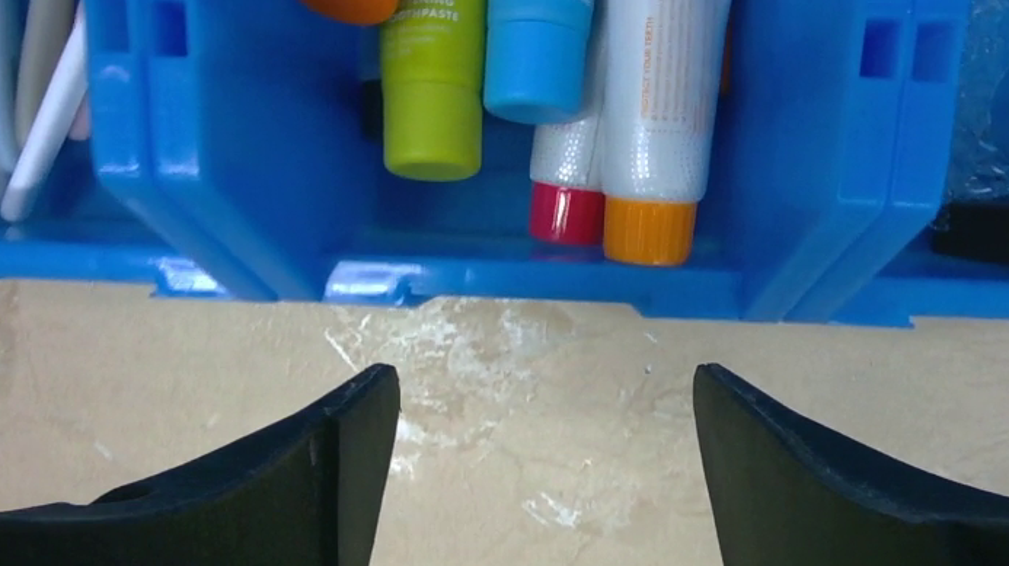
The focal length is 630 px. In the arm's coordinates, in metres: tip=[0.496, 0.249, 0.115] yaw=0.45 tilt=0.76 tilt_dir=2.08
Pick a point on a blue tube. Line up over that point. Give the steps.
Blue tube: pixel (540, 25)
Spot straight below the gripper: (561, 316)
Error right in the image ≈ -0.003 m
Error up in the image ≈ 0.090 m
Image right, in the arm's axes = (cos(yaw), sin(yaw)) = (cos(0.45), sin(0.45)) = (0.900, 0.435)
Image up, in the arm's axes = (-sin(yaw), cos(yaw)) = (-0.435, 0.900)
Move = error right * image right + error up * image up = -0.003 * (0.900, 0.435) + 0.090 * (-0.435, 0.900) = (-0.042, 0.080) m
Target = tip + move = (0.496, 0.249) + (-0.042, 0.080) = (0.454, 0.329) m
Length of the move = sqrt((-0.042)^2 + 0.080^2) = 0.090 m
Lined up to begin with (within 0.02 m)? 0.090 >= 0.02, so no
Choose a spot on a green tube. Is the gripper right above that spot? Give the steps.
Green tube: pixel (433, 56)
Spot straight below the gripper: (561, 316)
Error right in the image ≈ -0.033 m
Error up in the image ≈ 0.083 m
Image right, in the arm's axes = (cos(yaw), sin(yaw)) = (cos(0.45), sin(0.45)) = (0.900, 0.435)
Image up, in the arm's axes = (-sin(yaw), cos(yaw)) = (-0.435, 0.900)
Move = error right * image right + error up * image up = -0.033 * (0.900, 0.435) + 0.083 * (-0.435, 0.900) = (-0.066, 0.060) m
Target = tip + move = (0.496, 0.249) + (-0.066, 0.060) = (0.430, 0.309) m
Length of the move = sqrt((-0.066)^2 + 0.060^2) = 0.089 m
Lined up (within 0.02 m)? 0.089 >= 0.02, so no
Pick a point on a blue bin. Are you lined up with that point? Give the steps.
Blue bin: pixel (797, 173)
Spot straight below the gripper: (561, 316)
Error right in the image ≈ 0.060 m
Error up in the image ≈ 0.048 m
Image right, in the arm's axes = (cos(yaw), sin(yaw)) = (cos(0.45), sin(0.45)) = (0.900, 0.435)
Image up, in the arm's axes = (-sin(yaw), cos(yaw)) = (-0.435, 0.900)
Move = error right * image right + error up * image up = 0.060 * (0.900, 0.435) + 0.048 * (-0.435, 0.900) = (0.033, 0.069) m
Target = tip + move = (0.496, 0.249) + (0.033, 0.069) = (0.529, 0.318) m
Length of the move = sqrt(0.033^2 + 0.069^2) = 0.076 m
Lined up (within 0.02 m)? 0.076 >= 0.02, so no
